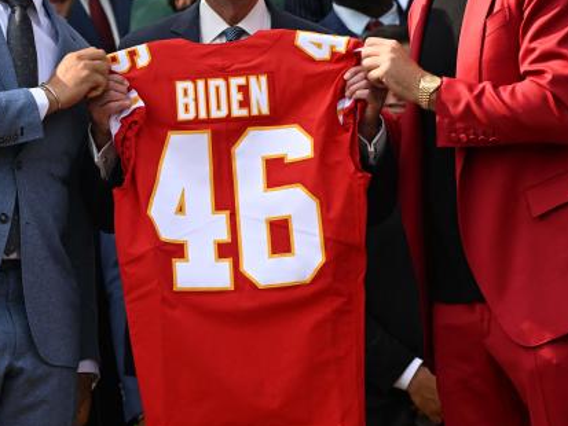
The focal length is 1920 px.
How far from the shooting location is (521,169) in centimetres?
511

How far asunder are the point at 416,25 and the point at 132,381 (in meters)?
1.80

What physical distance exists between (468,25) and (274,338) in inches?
39.1

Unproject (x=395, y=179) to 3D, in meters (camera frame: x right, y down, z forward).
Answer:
(0.31, -0.09, 5.32)

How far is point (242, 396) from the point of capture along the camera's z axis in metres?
5.07

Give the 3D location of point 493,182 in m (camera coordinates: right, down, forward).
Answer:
(0.55, -0.08, 5.11)

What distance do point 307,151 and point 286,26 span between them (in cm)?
42

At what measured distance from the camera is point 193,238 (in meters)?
5.13

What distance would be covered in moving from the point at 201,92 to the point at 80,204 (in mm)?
470

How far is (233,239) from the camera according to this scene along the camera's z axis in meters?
5.13

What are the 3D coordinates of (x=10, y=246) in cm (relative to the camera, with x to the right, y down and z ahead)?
(-72, 9, 504)

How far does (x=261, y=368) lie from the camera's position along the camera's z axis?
5094 mm

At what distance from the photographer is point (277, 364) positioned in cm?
510

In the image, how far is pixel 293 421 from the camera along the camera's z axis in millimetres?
5042

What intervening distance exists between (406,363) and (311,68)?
4.66 ft

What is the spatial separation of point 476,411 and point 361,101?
2.90 feet

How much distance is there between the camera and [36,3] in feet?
17.4

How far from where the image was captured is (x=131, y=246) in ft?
16.9
